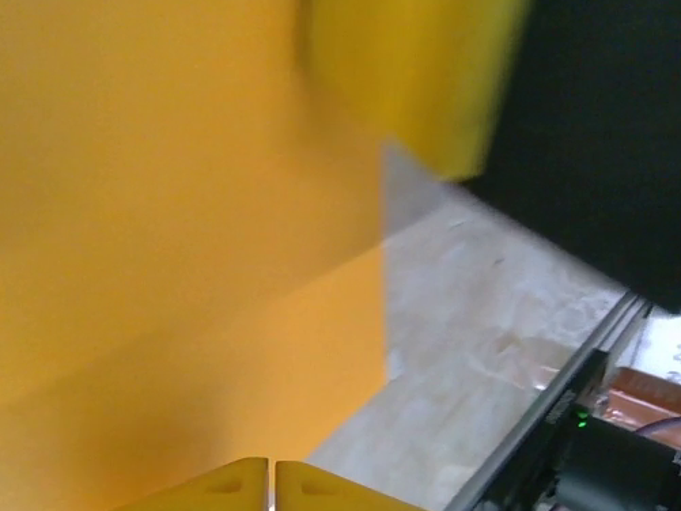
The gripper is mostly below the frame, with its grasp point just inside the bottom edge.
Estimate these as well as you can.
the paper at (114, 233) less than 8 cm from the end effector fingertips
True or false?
True
